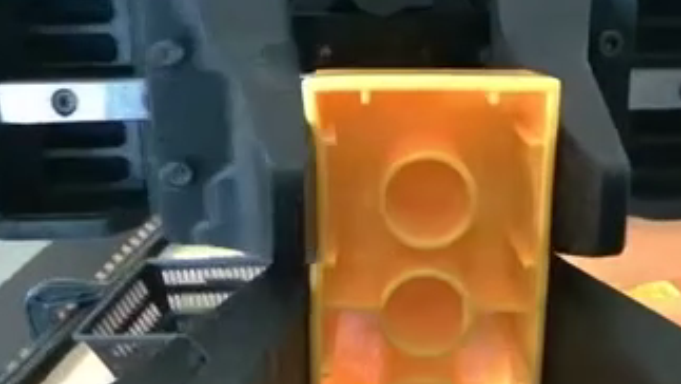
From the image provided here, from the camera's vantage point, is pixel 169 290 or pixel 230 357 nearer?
pixel 230 357

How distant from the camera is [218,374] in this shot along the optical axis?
0.220 feet

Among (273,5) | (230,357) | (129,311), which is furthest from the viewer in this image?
(129,311)

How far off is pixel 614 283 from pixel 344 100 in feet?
1.615

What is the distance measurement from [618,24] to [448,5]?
0.122 feet

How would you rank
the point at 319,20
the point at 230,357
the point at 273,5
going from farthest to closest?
the point at 319,20 → the point at 273,5 → the point at 230,357

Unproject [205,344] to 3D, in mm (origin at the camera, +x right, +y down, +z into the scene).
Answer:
(-14, 16, 74)

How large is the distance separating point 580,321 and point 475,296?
0.014 m

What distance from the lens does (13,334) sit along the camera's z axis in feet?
7.600

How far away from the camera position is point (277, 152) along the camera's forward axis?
85 mm

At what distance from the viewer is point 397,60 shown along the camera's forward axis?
0.150 m

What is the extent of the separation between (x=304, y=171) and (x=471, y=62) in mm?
78

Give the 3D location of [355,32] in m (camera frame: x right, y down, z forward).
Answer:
(0.003, -0.036, 0.151)

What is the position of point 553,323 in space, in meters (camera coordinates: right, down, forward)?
(0.027, 0.017, 0.087)

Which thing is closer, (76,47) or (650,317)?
(650,317)

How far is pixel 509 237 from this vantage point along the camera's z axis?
0.087 m

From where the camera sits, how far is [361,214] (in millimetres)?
88

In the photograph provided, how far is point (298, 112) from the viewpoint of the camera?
0.094m

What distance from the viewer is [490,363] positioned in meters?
0.093

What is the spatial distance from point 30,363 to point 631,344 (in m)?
0.588

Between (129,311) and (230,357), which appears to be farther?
(129,311)

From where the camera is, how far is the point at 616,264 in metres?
0.526

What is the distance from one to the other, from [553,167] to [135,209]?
0.099 m
